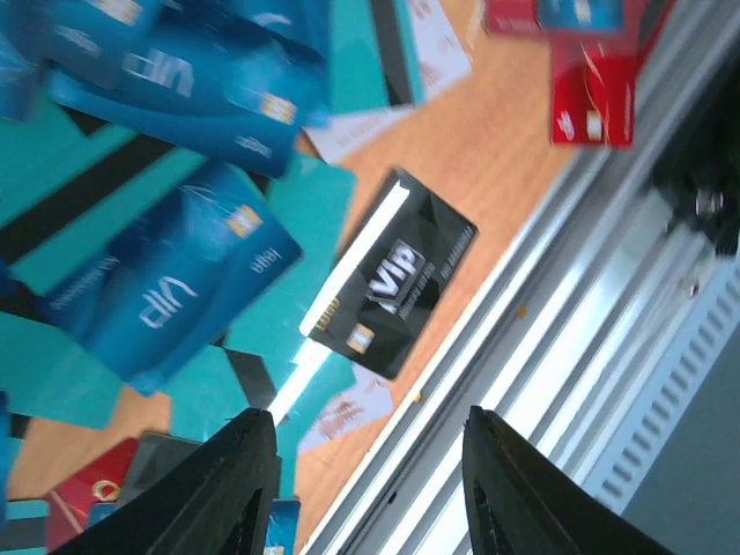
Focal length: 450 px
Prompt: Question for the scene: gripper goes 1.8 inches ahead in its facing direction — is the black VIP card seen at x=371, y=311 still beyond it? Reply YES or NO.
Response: YES

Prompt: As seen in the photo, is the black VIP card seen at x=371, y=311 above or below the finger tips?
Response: above

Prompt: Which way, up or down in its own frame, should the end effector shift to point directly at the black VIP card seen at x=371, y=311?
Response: down

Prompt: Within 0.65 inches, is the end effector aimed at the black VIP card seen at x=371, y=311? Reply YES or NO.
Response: NO

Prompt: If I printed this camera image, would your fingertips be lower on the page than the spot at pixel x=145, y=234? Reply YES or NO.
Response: YES

